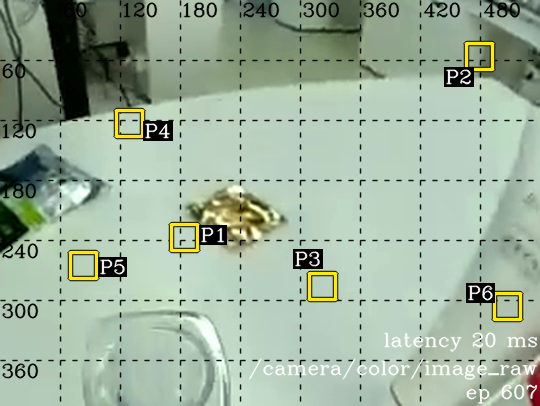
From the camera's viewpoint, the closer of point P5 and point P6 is point P6.
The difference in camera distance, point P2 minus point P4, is 1.831 m.
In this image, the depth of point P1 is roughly 0.311 m.
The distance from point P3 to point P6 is 0.170 m.
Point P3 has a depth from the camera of 0.295 m.
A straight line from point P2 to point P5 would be 2.672 m long.
